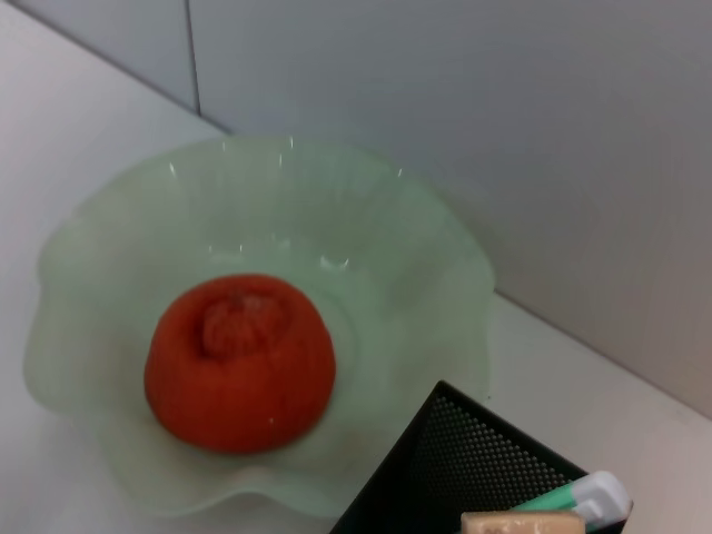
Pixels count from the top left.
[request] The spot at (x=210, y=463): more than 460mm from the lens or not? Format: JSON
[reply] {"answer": false}
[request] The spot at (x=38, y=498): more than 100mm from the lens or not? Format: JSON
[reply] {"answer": true}
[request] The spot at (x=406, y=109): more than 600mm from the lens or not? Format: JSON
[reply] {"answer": false}
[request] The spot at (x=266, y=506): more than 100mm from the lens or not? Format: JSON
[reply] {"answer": true}
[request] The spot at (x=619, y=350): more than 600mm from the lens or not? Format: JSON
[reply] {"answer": false}
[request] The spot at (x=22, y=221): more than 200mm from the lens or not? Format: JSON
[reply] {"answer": true}
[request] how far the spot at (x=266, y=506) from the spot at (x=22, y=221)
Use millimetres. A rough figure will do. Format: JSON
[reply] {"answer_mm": 225}
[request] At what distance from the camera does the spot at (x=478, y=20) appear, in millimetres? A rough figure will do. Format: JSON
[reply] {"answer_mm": 287}
